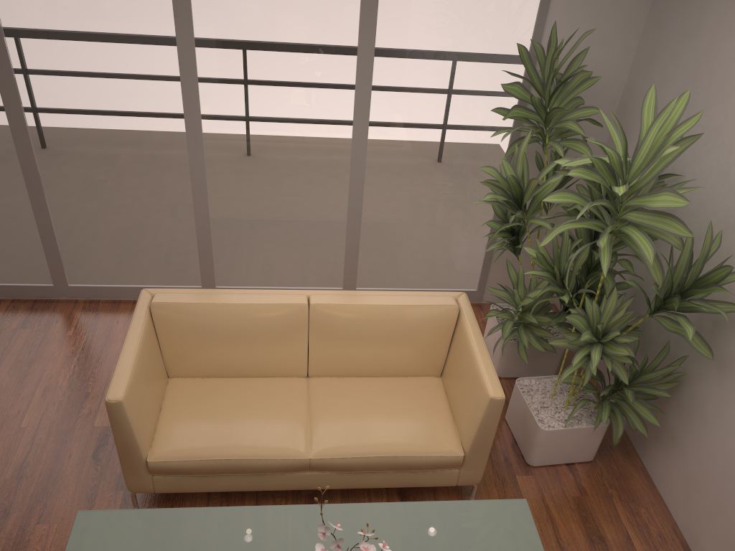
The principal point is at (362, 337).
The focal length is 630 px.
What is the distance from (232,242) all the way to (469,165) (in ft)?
5.51

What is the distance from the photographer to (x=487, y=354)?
3134mm

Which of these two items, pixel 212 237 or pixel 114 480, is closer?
pixel 114 480

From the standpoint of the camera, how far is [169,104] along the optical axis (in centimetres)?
376

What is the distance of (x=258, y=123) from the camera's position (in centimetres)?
387

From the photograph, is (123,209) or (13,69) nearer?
(13,69)

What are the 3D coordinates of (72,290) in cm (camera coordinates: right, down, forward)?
(-206, -33, 449)

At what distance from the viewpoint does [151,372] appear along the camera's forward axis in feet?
10.3

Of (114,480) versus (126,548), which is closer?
(126,548)

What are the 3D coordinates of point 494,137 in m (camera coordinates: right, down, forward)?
(0.84, -1.28, 4.06)

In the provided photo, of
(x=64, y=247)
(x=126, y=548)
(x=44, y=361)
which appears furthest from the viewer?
(x=64, y=247)

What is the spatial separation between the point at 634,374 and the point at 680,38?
71.4 inches

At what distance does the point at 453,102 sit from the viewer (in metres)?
3.89

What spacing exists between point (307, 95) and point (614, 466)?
2840mm

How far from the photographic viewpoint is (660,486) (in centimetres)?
354

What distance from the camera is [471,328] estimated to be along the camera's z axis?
3289 millimetres

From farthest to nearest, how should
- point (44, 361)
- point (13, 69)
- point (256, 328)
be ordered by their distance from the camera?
point (44, 361) > point (13, 69) > point (256, 328)

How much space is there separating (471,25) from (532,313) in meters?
1.70

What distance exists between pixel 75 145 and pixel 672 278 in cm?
341

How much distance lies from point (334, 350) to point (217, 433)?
2.49 feet

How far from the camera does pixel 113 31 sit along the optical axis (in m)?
3.49

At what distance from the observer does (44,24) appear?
3443mm

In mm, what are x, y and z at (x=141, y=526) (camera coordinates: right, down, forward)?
(-877, 748, 2501)
